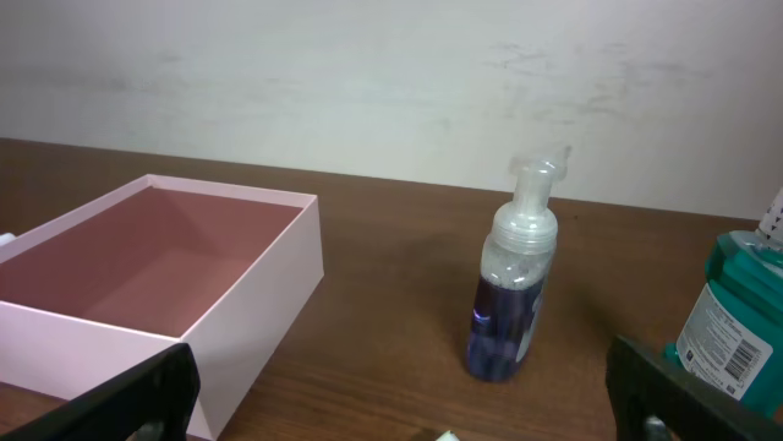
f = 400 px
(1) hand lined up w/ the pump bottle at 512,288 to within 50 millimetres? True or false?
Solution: False
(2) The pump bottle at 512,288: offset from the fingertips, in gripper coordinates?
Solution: Right by 79 millimetres, down by 76 millimetres and forward by 144 millimetres
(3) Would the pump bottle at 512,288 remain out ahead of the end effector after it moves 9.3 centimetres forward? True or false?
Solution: True
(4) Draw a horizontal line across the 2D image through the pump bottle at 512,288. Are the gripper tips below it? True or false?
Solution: True
